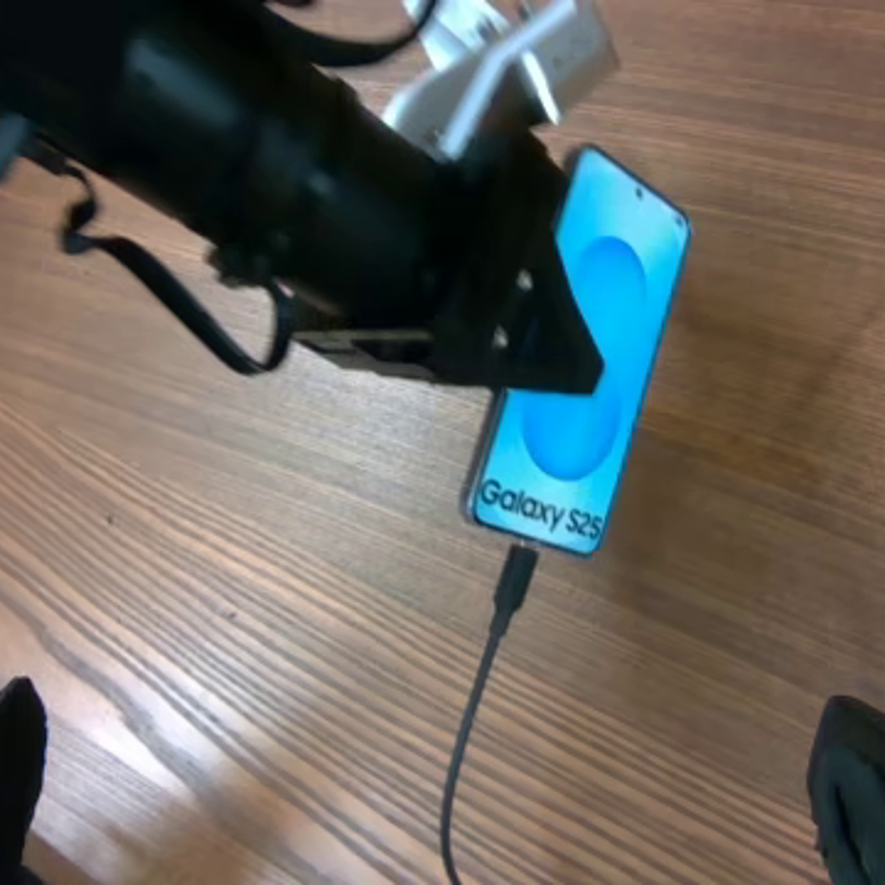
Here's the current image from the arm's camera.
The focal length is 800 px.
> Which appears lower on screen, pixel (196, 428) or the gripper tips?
the gripper tips
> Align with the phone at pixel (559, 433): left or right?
right
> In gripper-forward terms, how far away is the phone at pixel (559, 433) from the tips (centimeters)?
20.0
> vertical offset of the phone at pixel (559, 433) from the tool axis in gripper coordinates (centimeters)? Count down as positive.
5.0
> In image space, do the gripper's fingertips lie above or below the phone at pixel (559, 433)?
below
